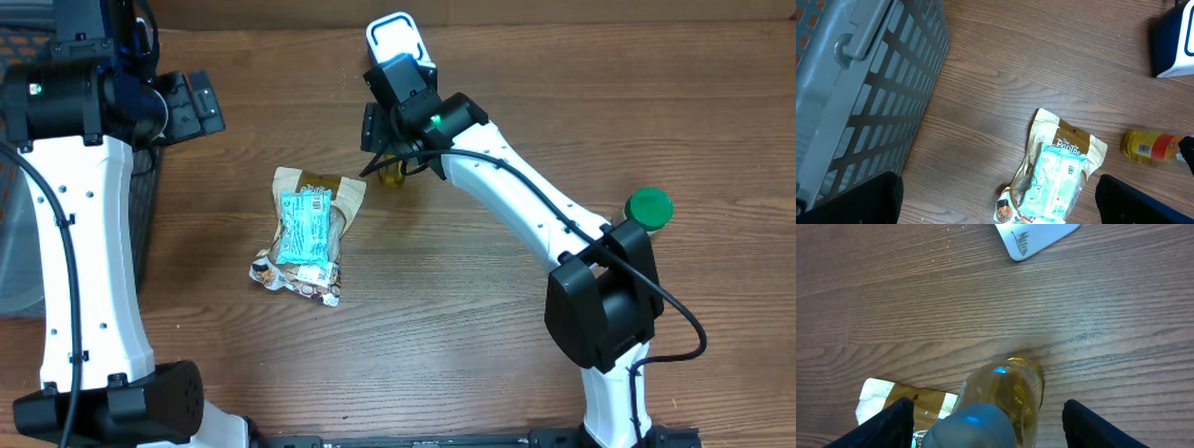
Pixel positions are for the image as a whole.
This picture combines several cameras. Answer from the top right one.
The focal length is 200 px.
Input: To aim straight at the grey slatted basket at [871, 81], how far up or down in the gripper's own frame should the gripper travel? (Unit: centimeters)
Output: up by 2.2
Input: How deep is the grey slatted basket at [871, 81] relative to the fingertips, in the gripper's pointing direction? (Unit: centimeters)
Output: 9.2
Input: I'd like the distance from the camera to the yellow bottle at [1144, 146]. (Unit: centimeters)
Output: 34.0
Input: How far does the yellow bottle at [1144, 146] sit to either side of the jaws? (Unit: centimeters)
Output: right by 25.3
